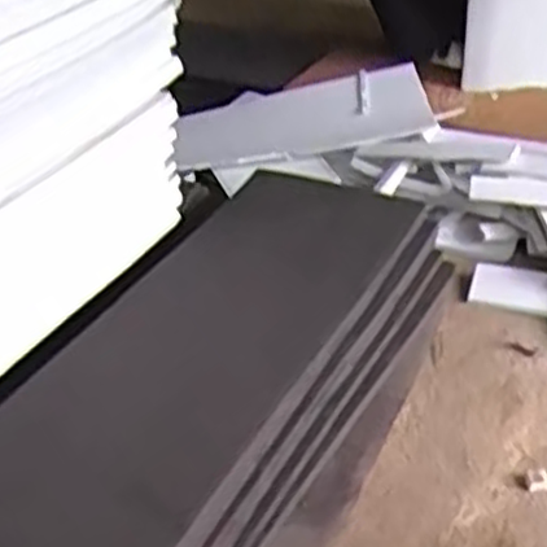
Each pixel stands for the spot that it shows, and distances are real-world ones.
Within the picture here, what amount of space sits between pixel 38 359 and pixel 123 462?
17.6cm

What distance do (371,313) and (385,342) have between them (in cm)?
4.4

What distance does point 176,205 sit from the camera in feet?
3.80

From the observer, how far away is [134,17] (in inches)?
37.47

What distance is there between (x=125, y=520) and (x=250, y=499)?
136 mm

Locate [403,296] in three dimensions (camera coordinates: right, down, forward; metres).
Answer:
(0.172, 0.030, 1.141)

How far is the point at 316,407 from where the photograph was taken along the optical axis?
96.4 cm

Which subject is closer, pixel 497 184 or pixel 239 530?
pixel 239 530

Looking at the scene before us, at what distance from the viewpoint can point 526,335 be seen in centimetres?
114.2

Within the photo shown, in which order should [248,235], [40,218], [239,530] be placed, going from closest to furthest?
[239,530] < [40,218] < [248,235]

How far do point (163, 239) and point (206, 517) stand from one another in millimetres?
416

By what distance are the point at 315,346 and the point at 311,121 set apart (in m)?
0.57

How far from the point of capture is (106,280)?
1.08 meters

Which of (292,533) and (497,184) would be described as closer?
(292,533)

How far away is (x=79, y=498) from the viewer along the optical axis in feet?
2.64

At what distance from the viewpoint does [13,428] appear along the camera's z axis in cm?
87.2

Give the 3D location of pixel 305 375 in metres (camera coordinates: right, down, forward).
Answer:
(0.035, 0.112, 0.957)

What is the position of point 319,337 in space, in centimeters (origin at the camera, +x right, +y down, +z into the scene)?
(5.3, 7.4, 99.8)

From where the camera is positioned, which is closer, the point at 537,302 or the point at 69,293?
the point at 69,293

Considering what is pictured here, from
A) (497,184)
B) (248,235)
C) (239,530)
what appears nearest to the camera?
(239,530)

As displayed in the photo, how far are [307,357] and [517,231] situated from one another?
0.47 metres

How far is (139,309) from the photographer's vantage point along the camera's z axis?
1.00 m

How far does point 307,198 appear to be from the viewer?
1202 mm
